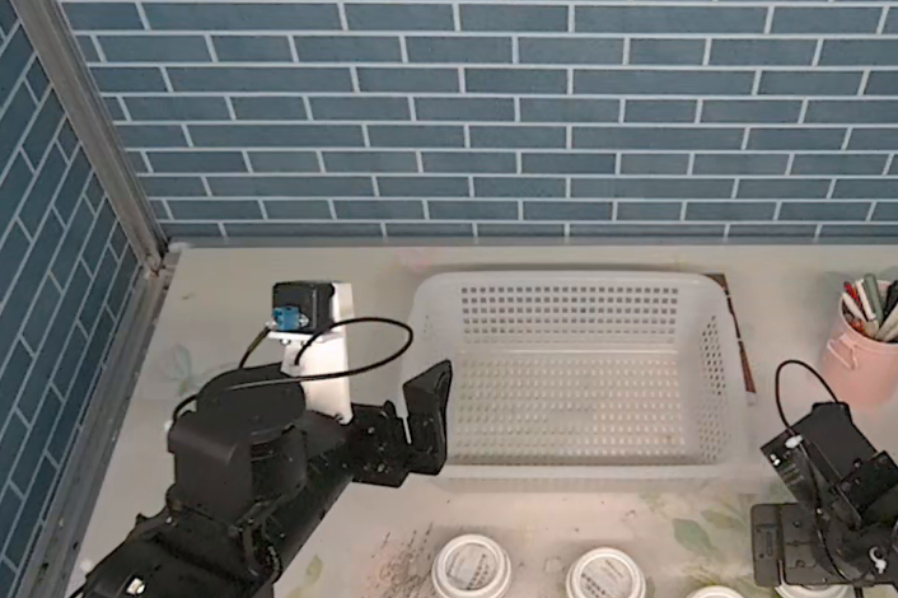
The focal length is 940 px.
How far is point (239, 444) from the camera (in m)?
0.48
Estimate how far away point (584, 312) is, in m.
1.08
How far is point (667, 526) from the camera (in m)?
0.97
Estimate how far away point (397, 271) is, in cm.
121.4
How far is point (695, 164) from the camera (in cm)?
117.1
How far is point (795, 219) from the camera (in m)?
1.25
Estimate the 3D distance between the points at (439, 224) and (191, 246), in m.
0.33
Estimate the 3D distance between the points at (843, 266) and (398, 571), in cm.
68.3
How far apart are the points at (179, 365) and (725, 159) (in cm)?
70.5
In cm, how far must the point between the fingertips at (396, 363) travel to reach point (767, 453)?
28.4
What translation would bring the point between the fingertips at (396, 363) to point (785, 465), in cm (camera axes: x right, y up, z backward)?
28.6, -7.2, 3.3
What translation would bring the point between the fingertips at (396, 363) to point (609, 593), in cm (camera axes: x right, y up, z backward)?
16.9, -21.8, -15.4
